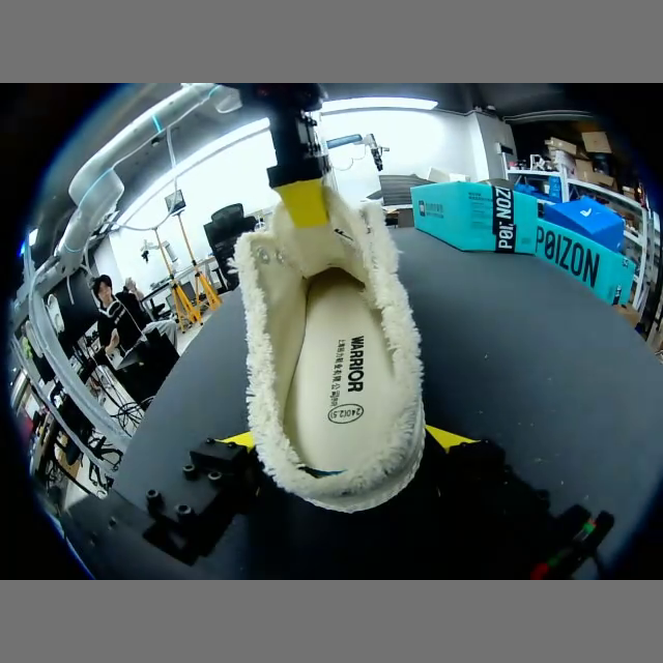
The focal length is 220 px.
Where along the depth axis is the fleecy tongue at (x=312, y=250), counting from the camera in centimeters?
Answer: It's about 14.4 cm away.
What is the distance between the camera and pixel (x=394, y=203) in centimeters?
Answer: Roughly 231.2 cm from the viewpoint.
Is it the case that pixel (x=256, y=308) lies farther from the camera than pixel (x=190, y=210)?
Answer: No.
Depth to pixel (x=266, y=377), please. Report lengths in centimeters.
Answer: 8.4 cm from the camera.
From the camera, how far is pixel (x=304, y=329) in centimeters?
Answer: Maybe 13.7 cm.
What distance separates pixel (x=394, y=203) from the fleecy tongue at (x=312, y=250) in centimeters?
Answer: It comes to 287.5 cm.
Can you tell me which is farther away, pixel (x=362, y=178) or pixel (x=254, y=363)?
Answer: The farther one is pixel (x=362, y=178).
